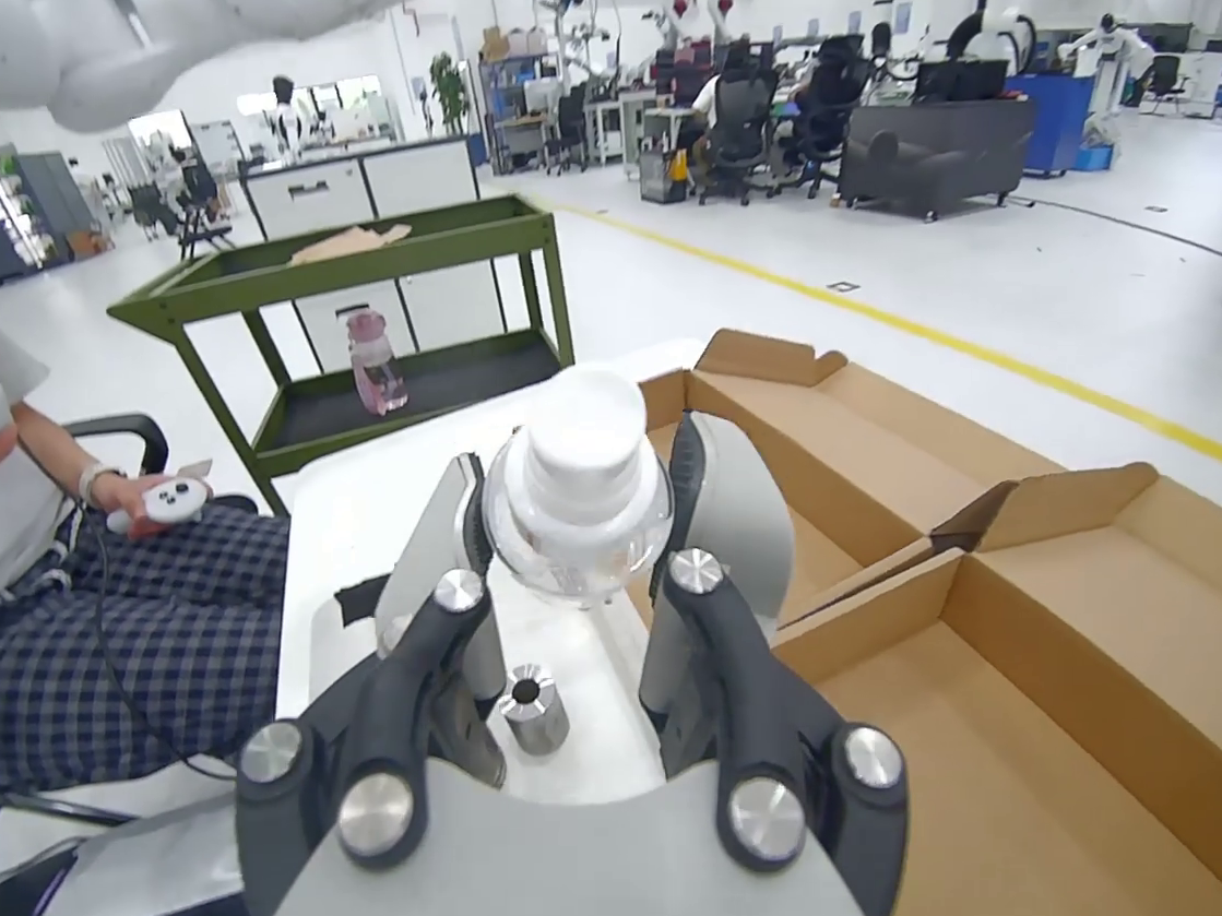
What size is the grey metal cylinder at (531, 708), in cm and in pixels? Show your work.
Actual size ~ 6.1 cm
Endpoints: (515, 667), (549, 753)
Apparent size = sqrt((549 - 515)**2 + (753 - 667)**2) = 92 px
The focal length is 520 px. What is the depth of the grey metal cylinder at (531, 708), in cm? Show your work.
Distance = focal length * actual size / apparent size = 520 * 6.1 / 92 = 34.5 cm
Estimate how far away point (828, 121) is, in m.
3.785
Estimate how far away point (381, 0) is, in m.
0.495
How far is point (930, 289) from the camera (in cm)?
225.3
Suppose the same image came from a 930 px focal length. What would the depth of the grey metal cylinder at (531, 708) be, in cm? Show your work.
Distance = focal length * actual size / apparent size = 930 * 6.1 / 92 = 61.7 cm
